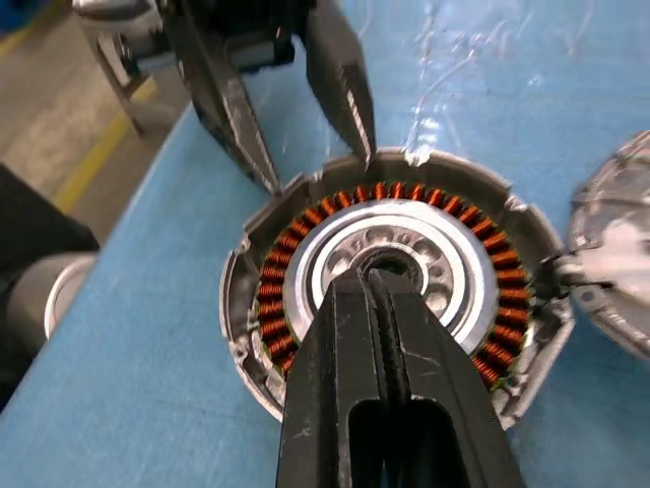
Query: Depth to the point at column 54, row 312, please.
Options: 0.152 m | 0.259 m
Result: 0.259 m
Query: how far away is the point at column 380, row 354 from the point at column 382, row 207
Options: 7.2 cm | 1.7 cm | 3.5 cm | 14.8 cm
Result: 7.2 cm
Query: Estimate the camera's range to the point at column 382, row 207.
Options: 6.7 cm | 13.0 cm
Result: 13.0 cm
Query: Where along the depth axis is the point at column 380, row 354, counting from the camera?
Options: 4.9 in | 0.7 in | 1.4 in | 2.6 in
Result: 2.6 in
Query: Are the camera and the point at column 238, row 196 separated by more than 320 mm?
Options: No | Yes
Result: No
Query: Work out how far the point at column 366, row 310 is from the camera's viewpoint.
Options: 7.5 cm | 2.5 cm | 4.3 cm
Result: 7.5 cm
